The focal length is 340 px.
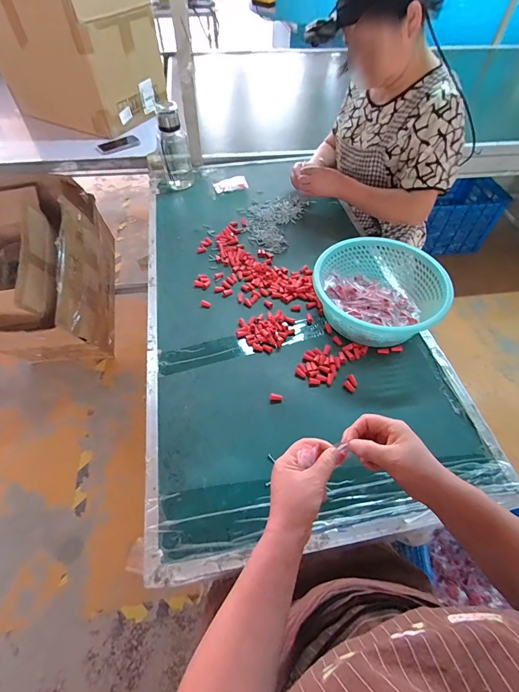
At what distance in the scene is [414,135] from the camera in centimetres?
85.4

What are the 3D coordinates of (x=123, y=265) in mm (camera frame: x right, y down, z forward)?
(-782, -464, 1944)

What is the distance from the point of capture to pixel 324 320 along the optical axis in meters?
0.779

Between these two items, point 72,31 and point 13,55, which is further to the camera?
point 13,55

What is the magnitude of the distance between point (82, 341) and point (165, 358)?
71.8 cm

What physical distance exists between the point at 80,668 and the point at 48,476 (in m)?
0.604

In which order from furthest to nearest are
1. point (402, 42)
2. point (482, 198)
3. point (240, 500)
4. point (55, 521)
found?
point (482, 198)
point (55, 521)
point (402, 42)
point (240, 500)

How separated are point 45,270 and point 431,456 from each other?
1.356 meters

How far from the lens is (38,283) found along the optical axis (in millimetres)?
1196

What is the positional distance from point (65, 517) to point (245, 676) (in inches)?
45.39

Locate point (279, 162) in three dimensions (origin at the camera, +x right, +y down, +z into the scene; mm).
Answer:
(75, -682, 1262)

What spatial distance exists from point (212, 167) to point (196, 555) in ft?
3.876

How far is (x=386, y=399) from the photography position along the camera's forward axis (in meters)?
0.661

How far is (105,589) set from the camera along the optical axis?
106.3 centimetres

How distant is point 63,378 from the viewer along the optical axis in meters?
1.506

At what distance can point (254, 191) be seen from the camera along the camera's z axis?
1126mm

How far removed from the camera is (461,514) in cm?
38.4

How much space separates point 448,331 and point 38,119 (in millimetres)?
2047

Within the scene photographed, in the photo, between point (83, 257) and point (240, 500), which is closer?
point (240, 500)

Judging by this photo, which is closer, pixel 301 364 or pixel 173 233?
pixel 301 364

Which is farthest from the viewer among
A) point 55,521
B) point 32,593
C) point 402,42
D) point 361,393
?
point 55,521

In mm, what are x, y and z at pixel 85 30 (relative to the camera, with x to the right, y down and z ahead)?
(-548, -993, 1067)

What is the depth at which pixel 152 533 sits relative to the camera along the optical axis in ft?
1.668
